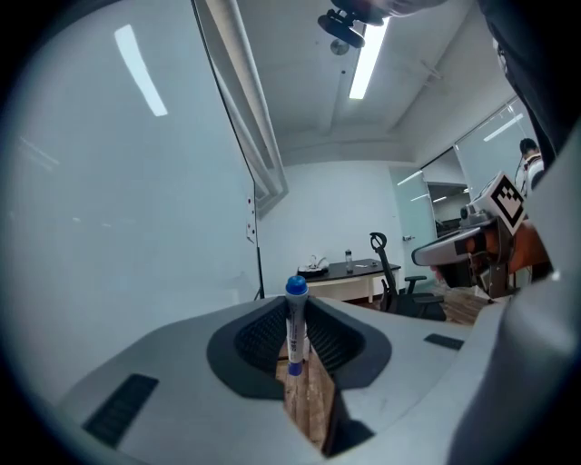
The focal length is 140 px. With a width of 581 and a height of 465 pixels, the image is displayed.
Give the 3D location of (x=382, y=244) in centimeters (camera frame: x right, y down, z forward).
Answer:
(85.8, 12.9, 117.8)

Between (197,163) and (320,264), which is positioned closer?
(197,163)

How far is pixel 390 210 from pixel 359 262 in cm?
109.8

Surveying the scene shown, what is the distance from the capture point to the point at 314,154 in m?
2.301

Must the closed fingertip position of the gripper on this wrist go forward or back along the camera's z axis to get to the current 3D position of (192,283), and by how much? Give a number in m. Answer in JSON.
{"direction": "forward", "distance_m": 0.127}

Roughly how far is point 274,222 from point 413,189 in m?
2.696

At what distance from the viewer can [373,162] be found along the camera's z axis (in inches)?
86.33

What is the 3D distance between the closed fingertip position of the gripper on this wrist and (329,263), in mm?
2112

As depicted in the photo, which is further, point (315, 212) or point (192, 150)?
point (315, 212)

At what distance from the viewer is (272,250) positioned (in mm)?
2168

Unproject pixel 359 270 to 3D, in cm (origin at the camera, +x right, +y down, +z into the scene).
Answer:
(77.3, 45.7, 148.7)

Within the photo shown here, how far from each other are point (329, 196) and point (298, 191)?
53.7 centimetres

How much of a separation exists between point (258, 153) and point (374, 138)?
2527 millimetres

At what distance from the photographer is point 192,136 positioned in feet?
0.781

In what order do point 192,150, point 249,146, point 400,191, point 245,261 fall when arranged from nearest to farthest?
point 192,150 < point 245,261 < point 249,146 < point 400,191

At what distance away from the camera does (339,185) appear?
2197 mm

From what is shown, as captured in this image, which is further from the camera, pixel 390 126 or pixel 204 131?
pixel 390 126

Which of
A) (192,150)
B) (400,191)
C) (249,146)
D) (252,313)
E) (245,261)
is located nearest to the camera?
(252,313)

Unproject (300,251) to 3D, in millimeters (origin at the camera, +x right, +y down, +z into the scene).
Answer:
(123, 312, 2137)

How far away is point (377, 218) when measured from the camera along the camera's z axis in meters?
2.093

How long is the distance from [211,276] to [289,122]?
8.973ft

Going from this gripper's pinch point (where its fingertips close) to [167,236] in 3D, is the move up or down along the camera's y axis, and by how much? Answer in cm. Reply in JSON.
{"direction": "up", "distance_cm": 4.5}

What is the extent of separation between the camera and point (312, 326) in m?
0.095

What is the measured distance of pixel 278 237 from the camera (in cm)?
218.4

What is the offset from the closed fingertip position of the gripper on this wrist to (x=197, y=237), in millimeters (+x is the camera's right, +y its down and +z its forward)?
(-231, -39, 172)

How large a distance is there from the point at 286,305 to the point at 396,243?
261.1 cm

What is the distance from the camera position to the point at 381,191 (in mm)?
2127
